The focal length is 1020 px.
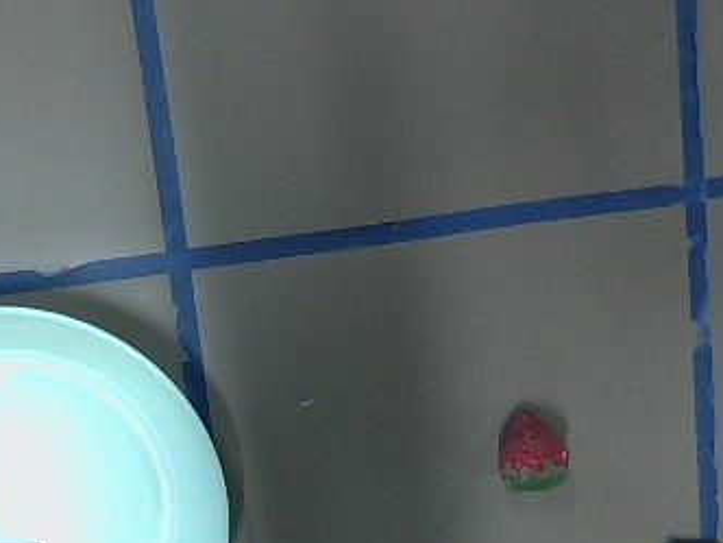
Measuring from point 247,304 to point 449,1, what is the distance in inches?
6.36

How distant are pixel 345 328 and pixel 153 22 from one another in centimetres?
16.0

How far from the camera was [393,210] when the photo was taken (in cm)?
46.7

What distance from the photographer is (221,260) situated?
18.08 inches

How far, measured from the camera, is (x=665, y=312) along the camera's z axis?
491mm

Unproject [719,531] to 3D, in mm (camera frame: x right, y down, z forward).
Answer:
(175, 128, 509)

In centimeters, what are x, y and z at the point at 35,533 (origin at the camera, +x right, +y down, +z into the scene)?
(-15.1, 12.1, 45.6)

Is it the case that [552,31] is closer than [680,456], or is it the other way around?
[552,31]

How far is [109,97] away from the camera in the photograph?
444 mm

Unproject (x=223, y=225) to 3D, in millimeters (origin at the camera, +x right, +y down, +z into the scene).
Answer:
(-63, -21, 457)

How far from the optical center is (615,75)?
474 mm

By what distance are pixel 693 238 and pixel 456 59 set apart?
14.0 cm

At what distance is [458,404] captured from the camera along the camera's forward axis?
1.584ft

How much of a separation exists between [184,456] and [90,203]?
4.76 inches

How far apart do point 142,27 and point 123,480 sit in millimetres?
203

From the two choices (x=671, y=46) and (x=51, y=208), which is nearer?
(x=51, y=208)

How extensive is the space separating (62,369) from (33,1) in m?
0.16

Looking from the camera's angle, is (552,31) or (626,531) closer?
(552,31)

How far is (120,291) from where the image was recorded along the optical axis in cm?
45.4

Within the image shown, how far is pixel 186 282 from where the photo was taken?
1.503 ft

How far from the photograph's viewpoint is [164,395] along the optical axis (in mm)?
444
